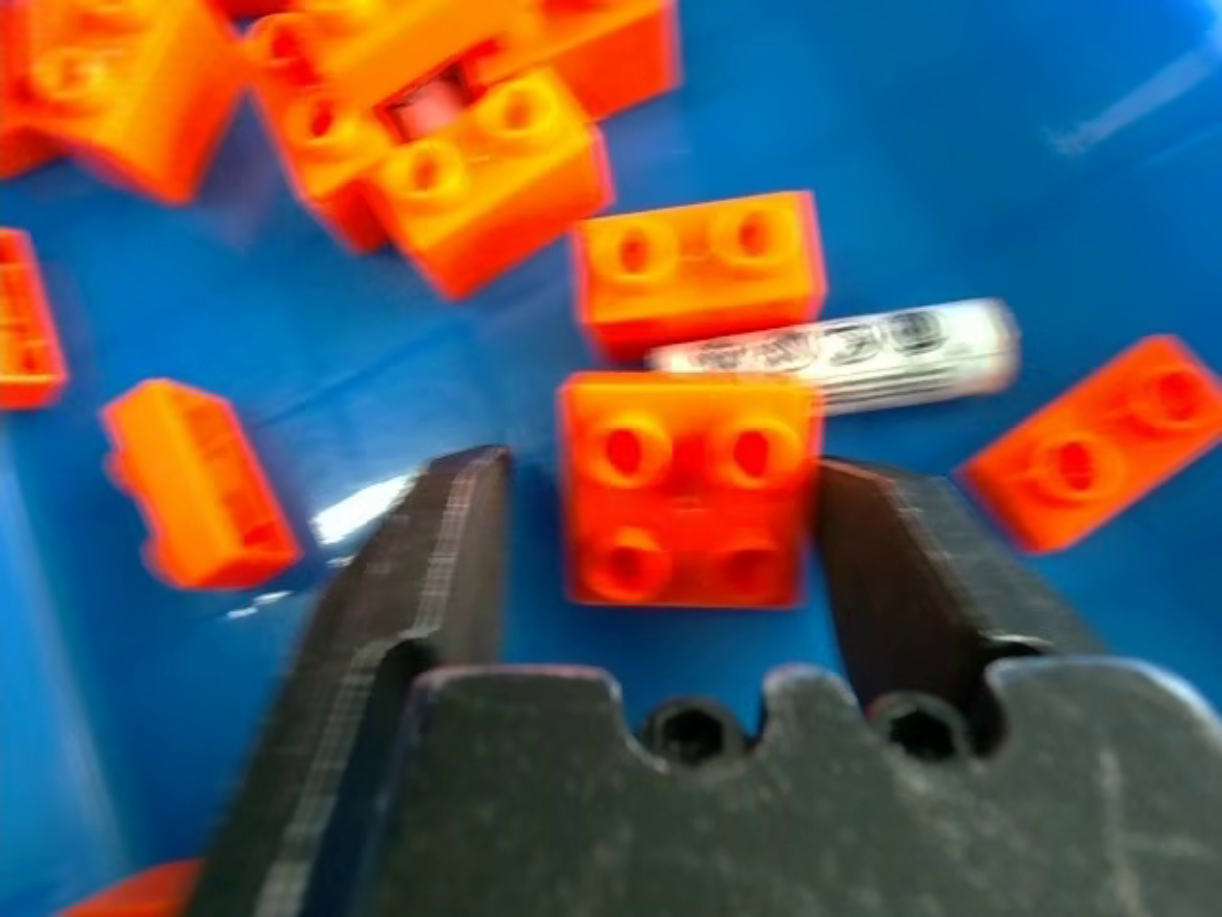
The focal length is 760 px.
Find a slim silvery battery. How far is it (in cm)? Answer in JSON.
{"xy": [841, 354], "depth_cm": 10.2}
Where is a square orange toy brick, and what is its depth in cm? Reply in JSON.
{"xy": [690, 488], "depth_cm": 9.6}
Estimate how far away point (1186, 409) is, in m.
0.095
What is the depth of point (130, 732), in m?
0.108
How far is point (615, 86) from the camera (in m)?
0.117
